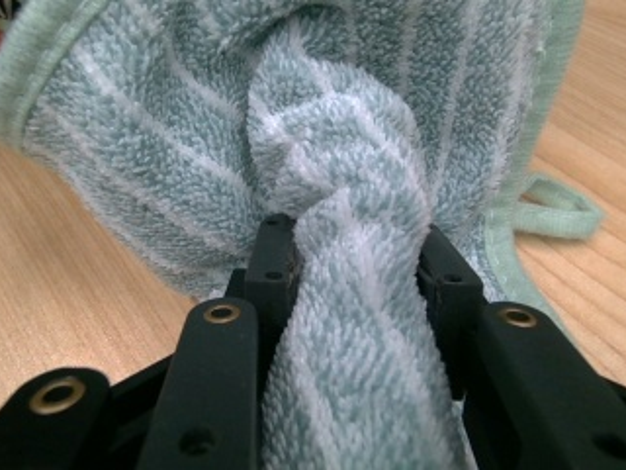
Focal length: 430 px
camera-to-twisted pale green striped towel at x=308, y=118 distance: 8.5 centimeters
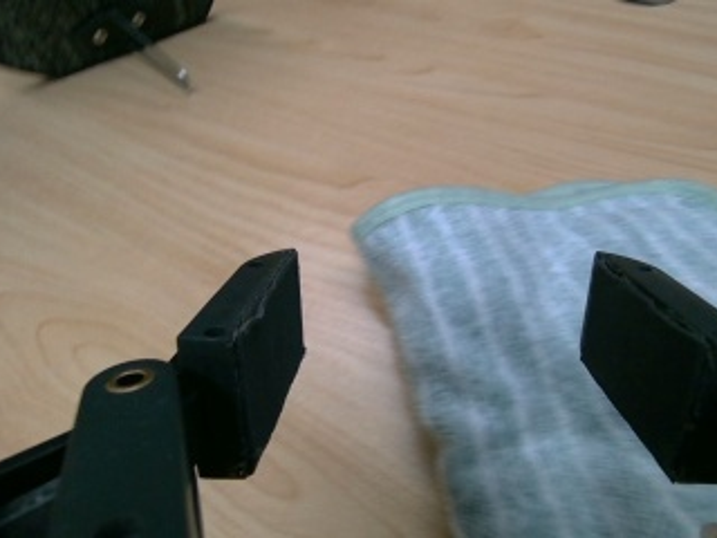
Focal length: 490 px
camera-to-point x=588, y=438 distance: 12.3 centimeters
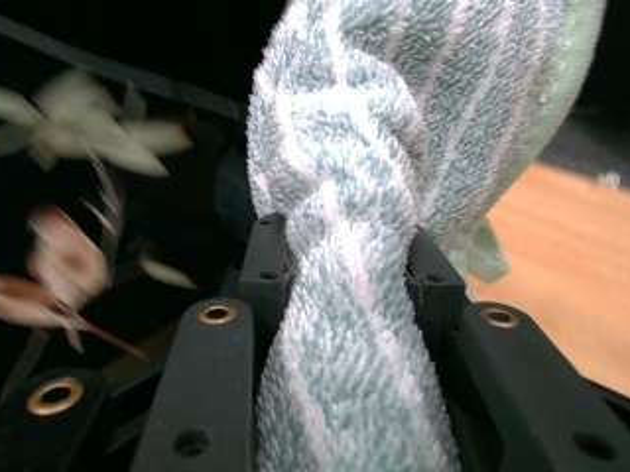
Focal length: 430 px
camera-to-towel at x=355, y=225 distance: 8.2 centimeters
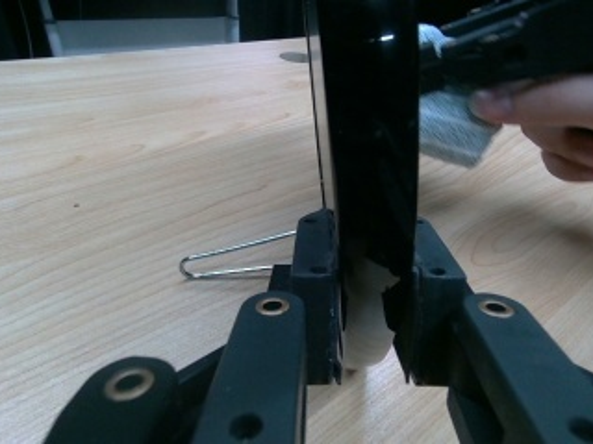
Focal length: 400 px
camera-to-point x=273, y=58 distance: 51.5 centimeters
